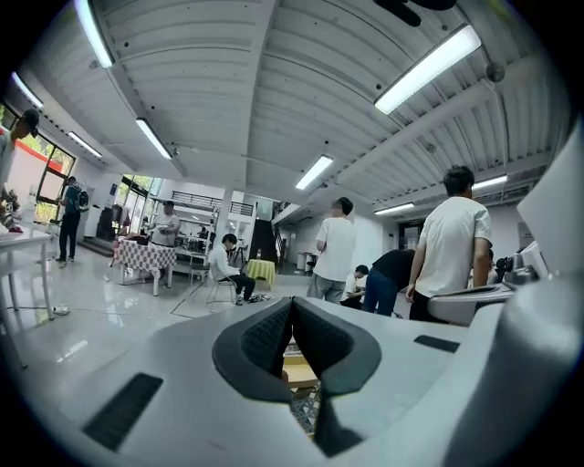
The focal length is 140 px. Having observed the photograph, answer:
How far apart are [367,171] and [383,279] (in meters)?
2.288

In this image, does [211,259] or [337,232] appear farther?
[211,259]

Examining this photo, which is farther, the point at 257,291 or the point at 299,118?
the point at 257,291

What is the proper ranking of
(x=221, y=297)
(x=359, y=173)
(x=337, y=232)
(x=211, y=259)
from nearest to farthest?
1. (x=337, y=232)
2. (x=211, y=259)
3. (x=221, y=297)
4. (x=359, y=173)

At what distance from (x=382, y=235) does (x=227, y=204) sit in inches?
198.54

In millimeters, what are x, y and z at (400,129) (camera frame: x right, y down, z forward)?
(1545, -1415, 1343)

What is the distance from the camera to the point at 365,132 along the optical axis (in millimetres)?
1597

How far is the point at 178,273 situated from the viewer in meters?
2.868

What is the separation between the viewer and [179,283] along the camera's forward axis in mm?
2310

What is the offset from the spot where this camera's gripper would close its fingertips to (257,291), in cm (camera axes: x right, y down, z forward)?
(-73.8, 134.4, 286.7)

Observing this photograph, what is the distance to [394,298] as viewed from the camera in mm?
1101

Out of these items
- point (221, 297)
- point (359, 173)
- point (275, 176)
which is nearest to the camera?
point (221, 297)

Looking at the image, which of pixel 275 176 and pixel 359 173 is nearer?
pixel 359 173

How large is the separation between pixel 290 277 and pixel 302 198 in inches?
98.59

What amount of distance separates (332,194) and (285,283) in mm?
2930

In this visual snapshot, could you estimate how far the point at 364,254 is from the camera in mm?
3831

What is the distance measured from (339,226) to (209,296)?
2.390m

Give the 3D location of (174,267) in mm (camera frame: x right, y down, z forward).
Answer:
(-2748, 882, 2676)

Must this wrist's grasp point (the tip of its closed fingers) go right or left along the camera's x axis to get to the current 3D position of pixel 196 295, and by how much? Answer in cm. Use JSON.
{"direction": "left", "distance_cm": 162.6}

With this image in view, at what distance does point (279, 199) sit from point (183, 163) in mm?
2850

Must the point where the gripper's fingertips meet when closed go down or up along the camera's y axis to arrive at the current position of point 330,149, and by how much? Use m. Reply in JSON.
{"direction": "up", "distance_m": 1.467}

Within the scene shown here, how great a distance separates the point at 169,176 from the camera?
3137mm

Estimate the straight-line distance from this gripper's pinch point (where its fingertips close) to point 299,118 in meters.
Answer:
2.195

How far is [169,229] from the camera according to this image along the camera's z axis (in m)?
2.150

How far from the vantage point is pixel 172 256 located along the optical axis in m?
1.991

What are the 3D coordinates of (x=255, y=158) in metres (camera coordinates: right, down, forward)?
(-0.696, -1.519, 2.623)

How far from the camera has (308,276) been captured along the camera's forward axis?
13.615ft
